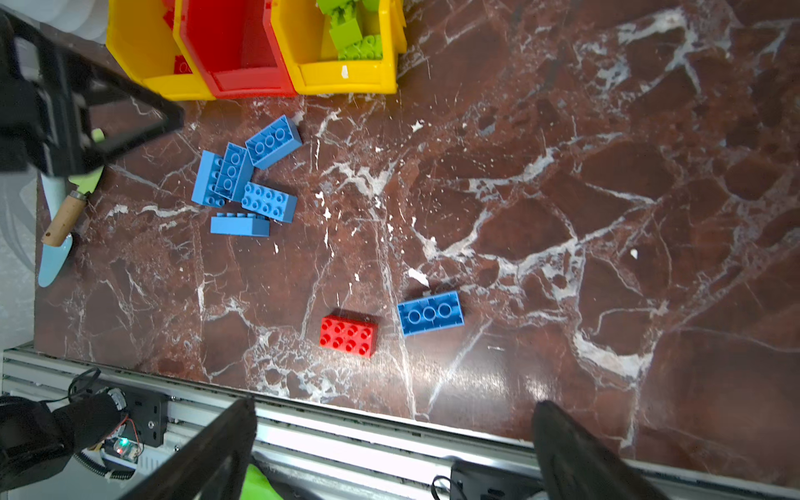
Question: If you push the blue brick at <431, 313> sideways from its left side, as seen from the camera, does it move away from the gripper or toward the gripper?
(A) away from the gripper
(B) toward the gripper
Answer: A

Question: Between the blue lego at <273, 203> and the blue brick at <431, 313>, which would max() with key set to pixel x return, the blue brick at <431, 313> or the blue lego at <273, 203>?
(A) the blue brick
(B) the blue lego
Answer: A

Question: Plotting raw top-origin pixel (x, y) centers on a standard y-up chart, which point sits nearer the chart's bottom, the blue brick at <431, 313> or the blue lego at <273, 203>?
(A) the blue lego
(B) the blue brick
Answer: A

